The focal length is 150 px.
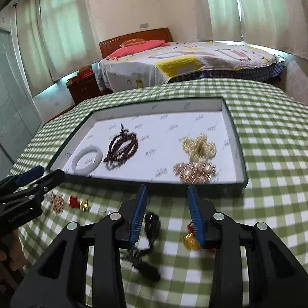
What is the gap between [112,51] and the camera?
6.450 ft

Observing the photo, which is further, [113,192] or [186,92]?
[186,92]

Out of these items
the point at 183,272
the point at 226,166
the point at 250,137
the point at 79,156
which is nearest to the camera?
the point at 183,272

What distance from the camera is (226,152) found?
203 millimetres

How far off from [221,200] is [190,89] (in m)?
0.338

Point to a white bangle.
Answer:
(87,160)

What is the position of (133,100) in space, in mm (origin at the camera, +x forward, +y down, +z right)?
(441, -170, -67)

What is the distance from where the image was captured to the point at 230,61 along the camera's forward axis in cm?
64.3

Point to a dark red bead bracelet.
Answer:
(121,148)

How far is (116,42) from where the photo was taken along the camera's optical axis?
1.904 meters

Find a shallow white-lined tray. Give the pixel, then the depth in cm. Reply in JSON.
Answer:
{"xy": [238, 151], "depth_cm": 16.5}

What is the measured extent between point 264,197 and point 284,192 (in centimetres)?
3.5

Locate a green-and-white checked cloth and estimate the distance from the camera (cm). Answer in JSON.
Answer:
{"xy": [286, 154], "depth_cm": 16.6}

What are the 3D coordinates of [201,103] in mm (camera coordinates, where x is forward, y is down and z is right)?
(285, -109, 99)

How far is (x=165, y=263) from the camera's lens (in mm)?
121

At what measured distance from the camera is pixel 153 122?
0.307 m

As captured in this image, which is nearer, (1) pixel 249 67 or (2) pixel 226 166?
(2) pixel 226 166

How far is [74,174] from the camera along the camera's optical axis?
197 mm

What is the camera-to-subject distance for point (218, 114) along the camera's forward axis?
0.277 meters

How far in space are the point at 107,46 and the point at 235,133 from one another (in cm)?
262.9

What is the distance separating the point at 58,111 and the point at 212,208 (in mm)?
2841

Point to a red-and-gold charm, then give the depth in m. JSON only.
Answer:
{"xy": [77, 203], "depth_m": 0.195}
